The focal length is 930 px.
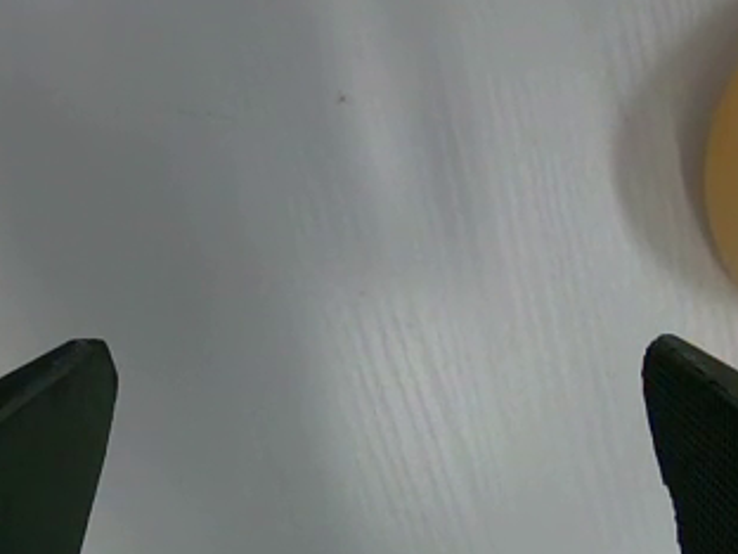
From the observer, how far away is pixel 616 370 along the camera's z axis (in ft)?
0.963

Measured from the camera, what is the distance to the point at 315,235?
277mm

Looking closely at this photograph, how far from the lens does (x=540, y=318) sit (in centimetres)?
28.8

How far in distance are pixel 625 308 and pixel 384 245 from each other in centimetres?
7.9

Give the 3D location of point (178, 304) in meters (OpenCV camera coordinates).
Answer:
(-0.057, 0.008, 0.277)

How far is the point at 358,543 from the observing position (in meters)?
0.298

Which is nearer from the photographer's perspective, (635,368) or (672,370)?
(672,370)

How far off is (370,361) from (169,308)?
0.207 ft

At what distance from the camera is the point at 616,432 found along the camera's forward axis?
0.977 feet

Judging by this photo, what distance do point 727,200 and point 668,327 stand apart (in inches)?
1.94

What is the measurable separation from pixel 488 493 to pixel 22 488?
0.206 metres

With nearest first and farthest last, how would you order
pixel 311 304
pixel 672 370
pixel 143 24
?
pixel 672 370, pixel 143 24, pixel 311 304

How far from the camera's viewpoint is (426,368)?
28.8cm

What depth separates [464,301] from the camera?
0.935ft

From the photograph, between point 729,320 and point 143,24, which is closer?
point 143,24

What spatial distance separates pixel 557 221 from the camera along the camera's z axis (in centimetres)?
28.3

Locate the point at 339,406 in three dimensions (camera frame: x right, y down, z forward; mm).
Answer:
(-9, 40, 288)

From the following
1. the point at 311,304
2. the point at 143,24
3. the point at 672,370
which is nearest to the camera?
the point at 672,370

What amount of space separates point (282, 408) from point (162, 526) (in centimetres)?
5.4

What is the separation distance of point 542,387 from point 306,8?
0.448 ft

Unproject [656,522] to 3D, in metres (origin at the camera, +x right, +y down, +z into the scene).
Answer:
(0.094, 0.080, 0.305)

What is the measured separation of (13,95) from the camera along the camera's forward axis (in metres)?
0.262
